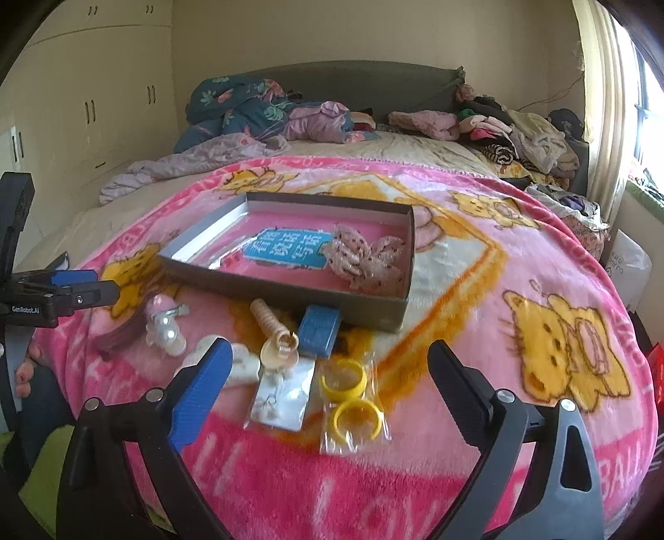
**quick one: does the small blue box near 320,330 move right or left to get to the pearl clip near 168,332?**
left

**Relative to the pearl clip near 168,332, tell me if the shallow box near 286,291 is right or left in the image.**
right

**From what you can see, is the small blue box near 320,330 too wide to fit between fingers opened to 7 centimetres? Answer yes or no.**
no

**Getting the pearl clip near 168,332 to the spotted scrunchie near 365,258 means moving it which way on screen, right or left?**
right

